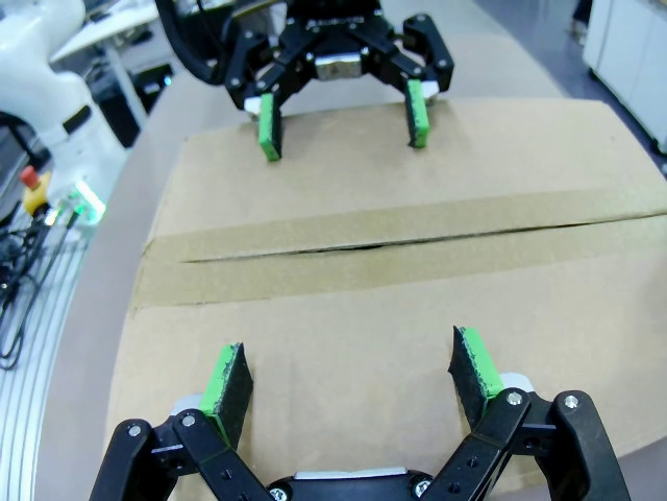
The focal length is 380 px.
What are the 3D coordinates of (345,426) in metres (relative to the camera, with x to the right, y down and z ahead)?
(0.004, 0.064, 0.135)

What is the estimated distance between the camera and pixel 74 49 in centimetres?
124.1

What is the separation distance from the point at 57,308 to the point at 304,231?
534mm

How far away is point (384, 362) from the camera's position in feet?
0.494

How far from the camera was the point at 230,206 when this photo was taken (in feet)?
0.699

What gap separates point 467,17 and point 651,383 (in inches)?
141.67

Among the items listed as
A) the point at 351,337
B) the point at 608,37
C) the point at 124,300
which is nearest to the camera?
the point at 351,337

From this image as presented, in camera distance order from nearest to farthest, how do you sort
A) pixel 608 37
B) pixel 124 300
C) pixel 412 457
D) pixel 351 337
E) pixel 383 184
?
pixel 412 457, pixel 351 337, pixel 383 184, pixel 124 300, pixel 608 37

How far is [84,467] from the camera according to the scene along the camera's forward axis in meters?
0.224

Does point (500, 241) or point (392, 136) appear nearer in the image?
point (500, 241)

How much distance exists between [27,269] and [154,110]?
37.3 cm

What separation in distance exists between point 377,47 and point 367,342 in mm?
180

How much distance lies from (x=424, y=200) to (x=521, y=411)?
0.437 ft

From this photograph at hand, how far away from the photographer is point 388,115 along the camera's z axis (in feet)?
0.800

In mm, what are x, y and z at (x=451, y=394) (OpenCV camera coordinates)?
(45, 52, 134)

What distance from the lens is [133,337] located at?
170 millimetres

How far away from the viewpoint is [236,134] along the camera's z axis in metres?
0.255

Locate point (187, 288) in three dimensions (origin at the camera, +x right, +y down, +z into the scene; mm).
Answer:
(-75, 16, 184)

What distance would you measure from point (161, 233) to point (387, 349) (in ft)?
0.477

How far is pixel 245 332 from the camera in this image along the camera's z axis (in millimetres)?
166

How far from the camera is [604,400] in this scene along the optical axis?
118 millimetres

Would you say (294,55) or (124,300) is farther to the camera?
(124,300)

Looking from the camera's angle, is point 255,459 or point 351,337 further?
point 351,337
